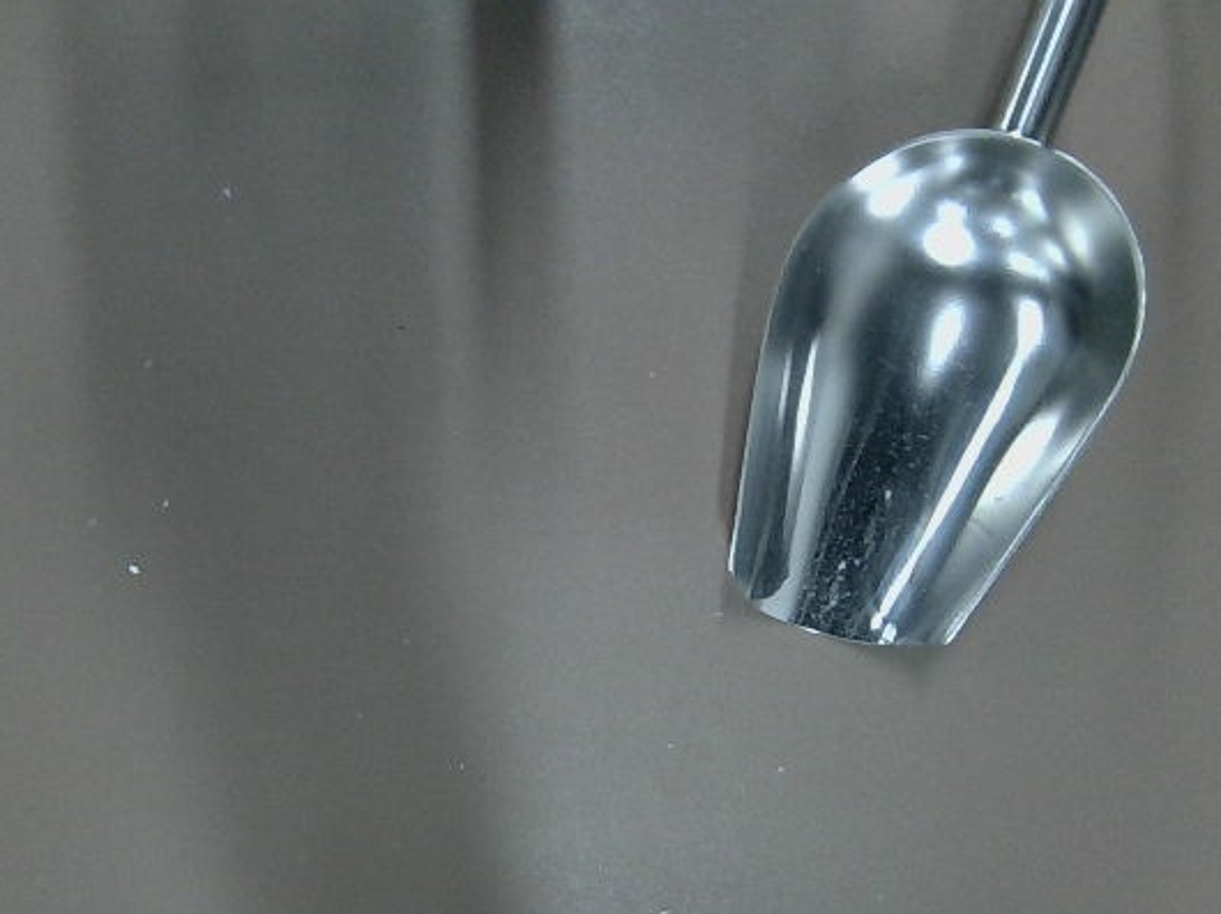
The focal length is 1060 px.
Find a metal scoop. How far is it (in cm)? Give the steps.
Location: (952, 334)
Edges: (790, 255), (1123, 376)
Apparent size = √((1123 − 790)² + (376 − 255)²) = 354 px
True size ≈ 9.8 cm
Depth = focal length × true size / apparent size = 1060 × 9.8 / 354 = 29.3 cm
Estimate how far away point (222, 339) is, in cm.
32.5
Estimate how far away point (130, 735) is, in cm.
34.0
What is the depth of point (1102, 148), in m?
0.32
